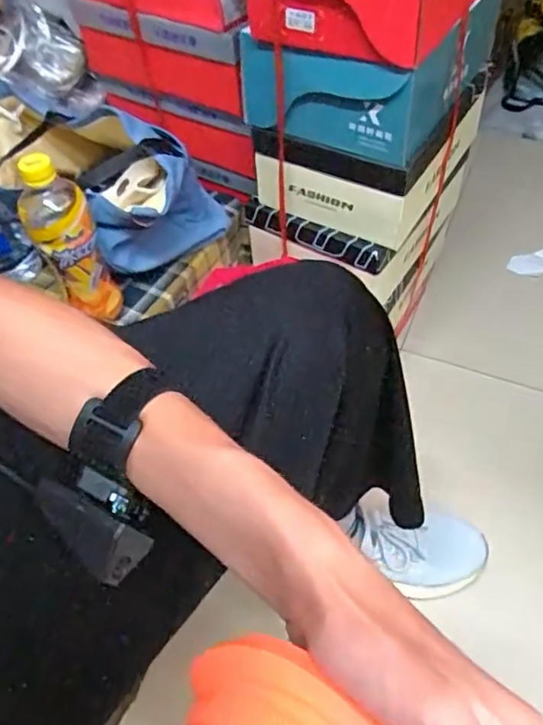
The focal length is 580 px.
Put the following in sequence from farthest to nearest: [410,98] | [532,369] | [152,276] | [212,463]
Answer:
[532,369]
[152,276]
[410,98]
[212,463]

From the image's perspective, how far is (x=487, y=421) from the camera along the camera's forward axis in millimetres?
967

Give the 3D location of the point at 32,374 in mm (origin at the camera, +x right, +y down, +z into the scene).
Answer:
(-133, 5, 332)

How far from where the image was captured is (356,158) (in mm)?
649

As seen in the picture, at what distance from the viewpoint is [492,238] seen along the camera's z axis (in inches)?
54.02

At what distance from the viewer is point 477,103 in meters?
0.72

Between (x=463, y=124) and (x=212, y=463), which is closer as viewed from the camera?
(x=212, y=463)

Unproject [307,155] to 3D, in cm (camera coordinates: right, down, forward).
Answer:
(4.4, -25.6, 68.4)

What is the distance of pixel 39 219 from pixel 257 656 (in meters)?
0.49

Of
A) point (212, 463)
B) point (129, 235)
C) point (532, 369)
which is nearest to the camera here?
point (212, 463)

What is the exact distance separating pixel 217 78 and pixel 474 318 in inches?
34.37

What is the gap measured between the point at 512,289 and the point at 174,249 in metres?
0.91

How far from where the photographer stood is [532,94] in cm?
149.6

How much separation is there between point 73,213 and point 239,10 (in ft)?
1.06

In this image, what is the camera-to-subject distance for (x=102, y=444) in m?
0.32

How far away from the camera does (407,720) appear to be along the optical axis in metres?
0.21

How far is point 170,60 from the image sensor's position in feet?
2.53

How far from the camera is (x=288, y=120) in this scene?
663mm

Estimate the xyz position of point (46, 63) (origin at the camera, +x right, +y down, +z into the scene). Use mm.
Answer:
(-373, -495, 912)

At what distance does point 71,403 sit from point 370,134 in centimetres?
45.1

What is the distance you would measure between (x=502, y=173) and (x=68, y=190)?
111.5 cm

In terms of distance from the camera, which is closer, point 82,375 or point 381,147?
point 82,375

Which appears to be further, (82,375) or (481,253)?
(481,253)
